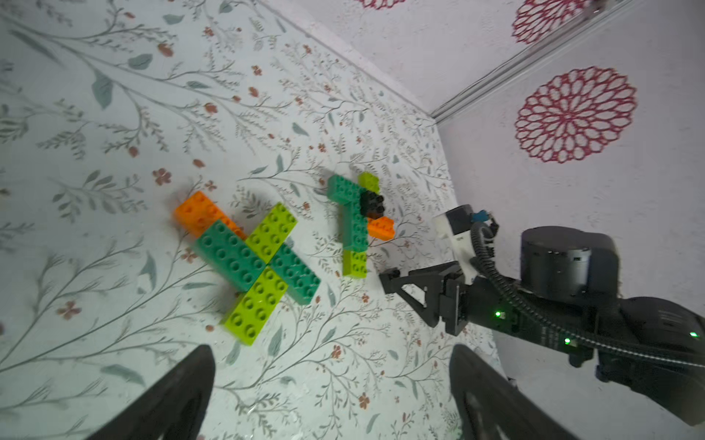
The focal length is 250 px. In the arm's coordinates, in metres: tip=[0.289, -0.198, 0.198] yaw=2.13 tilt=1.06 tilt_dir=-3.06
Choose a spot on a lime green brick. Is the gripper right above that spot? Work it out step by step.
Lime green brick: pixel (246, 321)
Going straight down, the gripper lands at: (204, 344)
Error right in the image ≈ 0.023 m
Error up in the image ≈ 0.018 m
Image right, in the arm's axes = (cos(yaw), sin(yaw)) = (cos(2.13), sin(2.13)) = (-0.531, 0.848)
Image up, in the arm's axes = (-sin(yaw), cos(yaw)) = (-0.848, -0.531)
Move = error right × image right + error up × image up = 0.023 × (-0.531, 0.848) + 0.018 × (-0.848, -0.531) = (-0.027, 0.010) m
Target = tip + move = (0.289, -0.198) + (-0.027, 0.010) = (0.262, -0.188) m
Length of the move = √((-0.027)² + 0.010²) = 0.029 m
Lined up (within 0.02 m)? 0.029 ≥ 0.02, so no
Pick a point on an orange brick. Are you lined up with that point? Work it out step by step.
Orange brick: pixel (196, 214)
Going straight down, the gripper lands at: (204, 344)
Error right in the image ≈ -0.034 m
Error up in the image ≈ 0.108 m
Image right, in the arm's axes = (cos(yaw), sin(yaw)) = (cos(2.13), sin(2.13)) = (-0.531, 0.848)
Image up, in the arm's axes = (-sin(yaw), cos(yaw)) = (-0.848, -0.531)
Move = error right × image right + error up × image up = -0.034 × (-0.531, 0.848) + 0.108 × (-0.848, -0.531) = (-0.074, -0.086) m
Target = tip + move = (0.289, -0.198) + (-0.074, -0.086) = (0.215, -0.284) m
Length of the move = √((-0.074)² + (-0.086)²) = 0.113 m
Lined up (within 0.02 m)? 0.113 ≥ 0.02, so no
